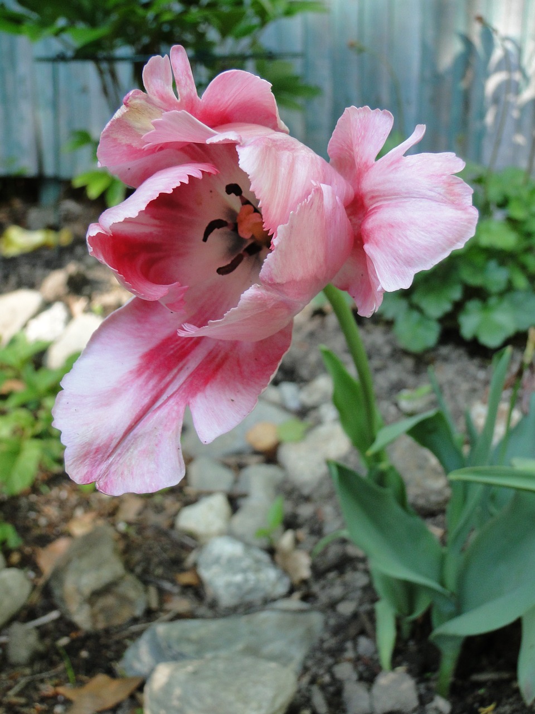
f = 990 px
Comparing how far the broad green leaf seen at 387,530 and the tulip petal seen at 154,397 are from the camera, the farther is the broad green leaf.
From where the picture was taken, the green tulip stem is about 0.320 m away.
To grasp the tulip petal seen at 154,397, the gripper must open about 0.048 m.
